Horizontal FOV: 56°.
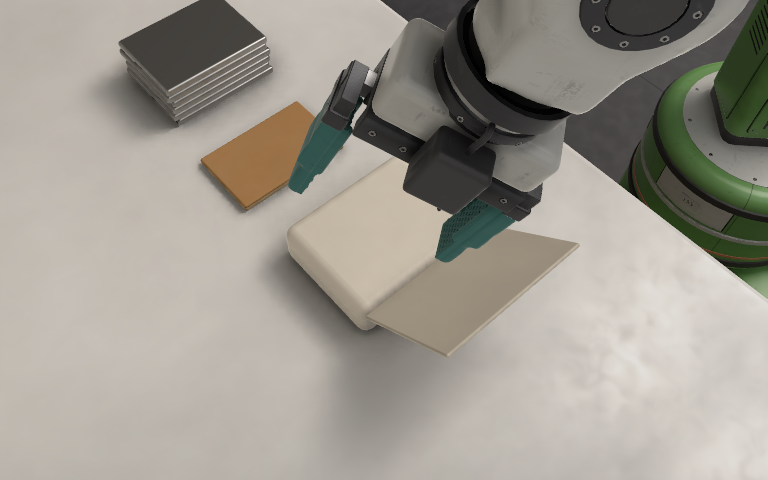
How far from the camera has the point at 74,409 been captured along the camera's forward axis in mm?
669

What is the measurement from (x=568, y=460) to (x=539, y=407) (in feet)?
0.18

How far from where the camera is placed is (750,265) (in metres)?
1.46

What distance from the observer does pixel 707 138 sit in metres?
1.38

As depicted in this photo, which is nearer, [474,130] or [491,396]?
[474,130]

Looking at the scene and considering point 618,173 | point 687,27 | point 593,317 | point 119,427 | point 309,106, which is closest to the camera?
point 687,27

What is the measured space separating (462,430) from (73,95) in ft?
2.01

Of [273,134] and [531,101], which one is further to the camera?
[273,134]

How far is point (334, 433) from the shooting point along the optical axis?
661 millimetres

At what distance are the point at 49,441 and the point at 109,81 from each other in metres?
0.45

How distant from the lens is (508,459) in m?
0.65

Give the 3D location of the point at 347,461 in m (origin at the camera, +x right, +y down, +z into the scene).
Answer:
(-0.033, 0.200, 0.647)

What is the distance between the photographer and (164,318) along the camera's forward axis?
0.72 meters

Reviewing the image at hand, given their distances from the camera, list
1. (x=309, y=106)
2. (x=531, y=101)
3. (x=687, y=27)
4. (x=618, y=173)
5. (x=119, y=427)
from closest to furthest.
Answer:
(x=687, y=27)
(x=531, y=101)
(x=119, y=427)
(x=309, y=106)
(x=618, y=173)

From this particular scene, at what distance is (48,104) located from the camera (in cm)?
87.1

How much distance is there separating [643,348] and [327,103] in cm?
47.7

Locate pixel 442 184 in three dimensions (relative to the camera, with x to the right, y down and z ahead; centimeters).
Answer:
(2.8, -2.7, 34.4)

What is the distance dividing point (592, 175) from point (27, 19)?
29.72 inches

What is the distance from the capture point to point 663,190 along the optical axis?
56.76 inches

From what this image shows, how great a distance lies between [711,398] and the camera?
68.4 centimetres

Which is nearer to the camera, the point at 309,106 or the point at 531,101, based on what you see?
the point at 531,101

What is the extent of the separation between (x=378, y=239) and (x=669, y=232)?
325mm

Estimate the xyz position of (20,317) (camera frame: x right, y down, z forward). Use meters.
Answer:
(-0.364, 0.078, 0.719)
